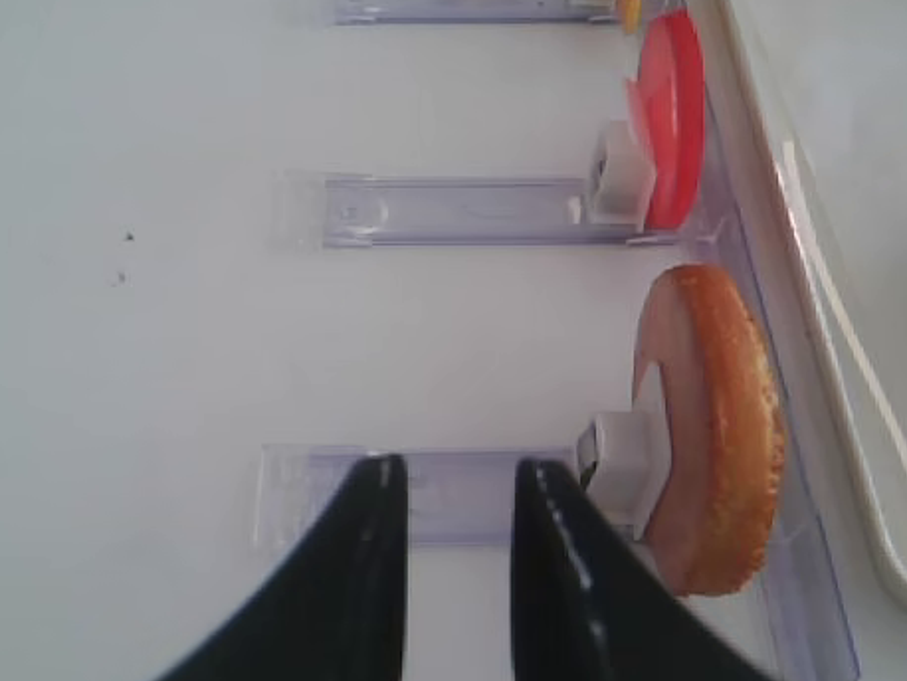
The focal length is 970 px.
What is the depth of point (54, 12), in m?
0.453
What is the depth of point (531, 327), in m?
0.356
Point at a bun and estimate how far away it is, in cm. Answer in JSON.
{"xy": [709, 527], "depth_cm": 23.0}
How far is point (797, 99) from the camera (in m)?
0.415
